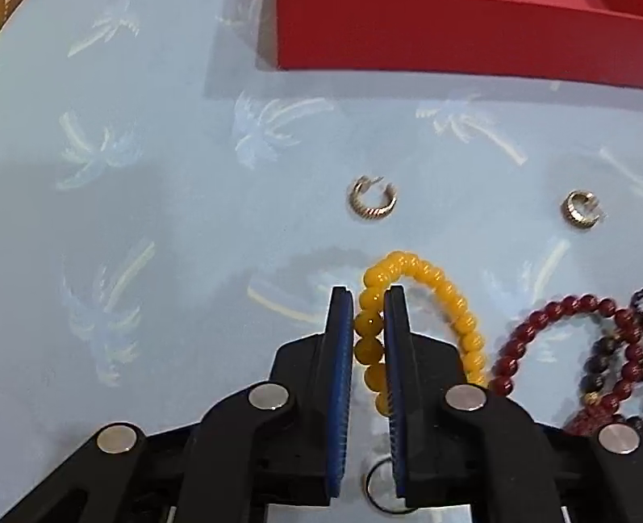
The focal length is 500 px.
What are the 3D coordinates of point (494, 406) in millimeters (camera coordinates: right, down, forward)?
(28, 25, 78)

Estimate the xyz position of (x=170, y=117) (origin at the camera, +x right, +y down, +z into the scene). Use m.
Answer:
(-0.070, -0.063, 0.212)

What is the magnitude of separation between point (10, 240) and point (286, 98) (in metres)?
0.140

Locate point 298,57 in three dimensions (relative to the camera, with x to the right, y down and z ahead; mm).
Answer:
(-12, -96, 221)

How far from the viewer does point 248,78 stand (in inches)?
8.88

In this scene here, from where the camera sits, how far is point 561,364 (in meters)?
0.166

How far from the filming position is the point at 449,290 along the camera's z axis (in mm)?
167

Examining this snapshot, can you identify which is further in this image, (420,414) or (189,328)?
(189,328)

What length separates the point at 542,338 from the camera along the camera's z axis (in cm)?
17.0

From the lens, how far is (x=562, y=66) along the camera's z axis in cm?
22.6

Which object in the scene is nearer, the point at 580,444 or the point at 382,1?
the point at 580,444

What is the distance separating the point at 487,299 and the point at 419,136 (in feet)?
0.263

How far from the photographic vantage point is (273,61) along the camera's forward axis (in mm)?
232

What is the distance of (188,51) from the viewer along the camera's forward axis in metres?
0.233

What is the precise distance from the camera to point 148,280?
175 millimetres

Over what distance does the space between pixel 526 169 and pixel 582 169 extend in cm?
3.1

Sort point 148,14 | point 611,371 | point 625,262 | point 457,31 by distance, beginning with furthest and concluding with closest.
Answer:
point 148,14, point 457,31, point 625,262, point 611,371

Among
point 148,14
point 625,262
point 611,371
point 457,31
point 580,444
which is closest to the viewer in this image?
point 580,444

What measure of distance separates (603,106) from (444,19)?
0.105 m

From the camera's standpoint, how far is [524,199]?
19.9cm

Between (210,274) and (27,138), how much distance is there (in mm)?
119

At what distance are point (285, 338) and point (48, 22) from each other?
0.239 m

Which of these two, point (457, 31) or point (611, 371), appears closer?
point (611, 371)
